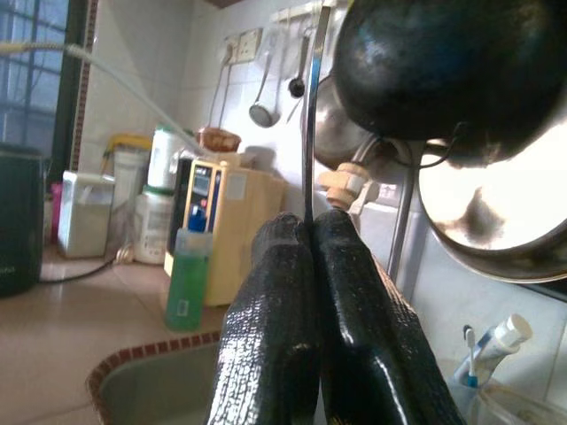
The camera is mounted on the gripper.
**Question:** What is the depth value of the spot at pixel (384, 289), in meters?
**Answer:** Maybe 0.066 m.

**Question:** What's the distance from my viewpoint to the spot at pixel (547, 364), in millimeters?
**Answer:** About 442 mm.

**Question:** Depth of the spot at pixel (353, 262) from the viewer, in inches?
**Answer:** Estimated at 2.8 in.

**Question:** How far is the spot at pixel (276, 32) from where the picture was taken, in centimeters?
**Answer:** Its depth is about 87.5 cm.

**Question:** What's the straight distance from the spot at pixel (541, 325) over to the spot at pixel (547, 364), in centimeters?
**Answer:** I get 4.6 cm.

